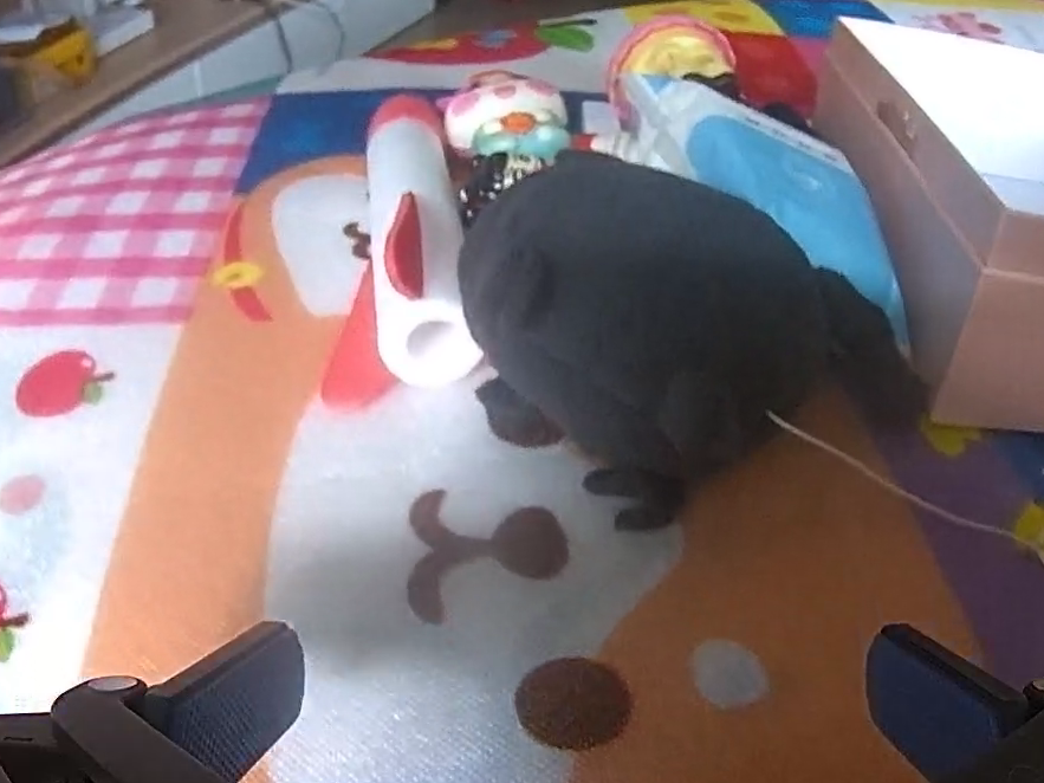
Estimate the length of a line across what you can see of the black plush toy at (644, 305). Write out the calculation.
True size ~ 7.8 cm
Endpoints: (553, 164), (742, 455)
Size in pixels = sqrt((742 - 553)**2 + (455 - 164)**2) = 347 px
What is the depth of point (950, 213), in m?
0.23
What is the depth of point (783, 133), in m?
0.26
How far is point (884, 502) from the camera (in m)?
0.21
